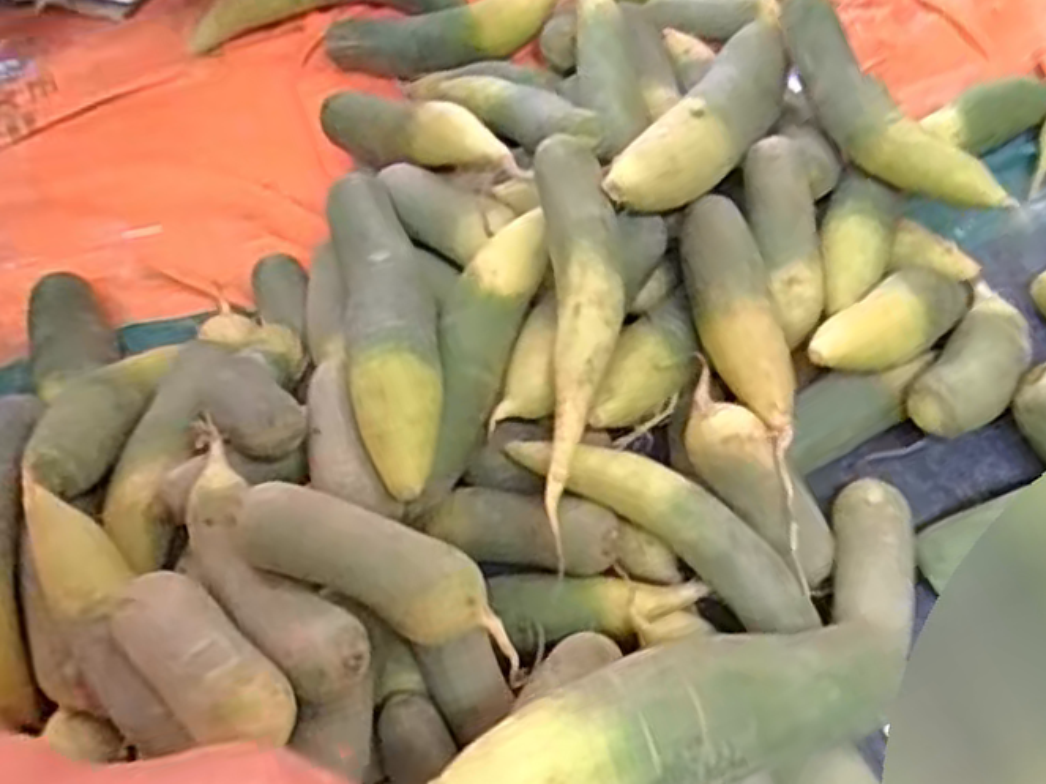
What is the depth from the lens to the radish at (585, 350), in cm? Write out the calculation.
Edges: (550, 137), (564, 566)
Actual span parallel to the image plane ≈ 27.6 cm
Apparent span = √((564 - 550)² + (566 - 137)²) = 429 px
Focal length ≈ 1030 px
Distance = focal length · actual span / apparent span = 1030 · 27.6 / 429 = 66.3 cm
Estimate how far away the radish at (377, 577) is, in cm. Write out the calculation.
Edges: (236, 517), (518, 656)
Actual span parallel to the image plane ≈ 17.2 cm
Apparent span = √((518 - 236)² + (656 - 517)²) = 314 px
Distance = focal length · actual span / apparent span = 1030 · 17.2 / 314 = 56.4 cm
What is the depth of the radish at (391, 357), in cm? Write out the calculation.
Edges: (366, 172), (407, 503)
Actual span parallel to the image plane ≈ 21.6 cm
Apparent span = √((407 - 366)² + (503 - 172)²) = 334 px
Distance = focal length · actual span / apparent span = 1030 · 21.6 / 334 = 66.6 cm
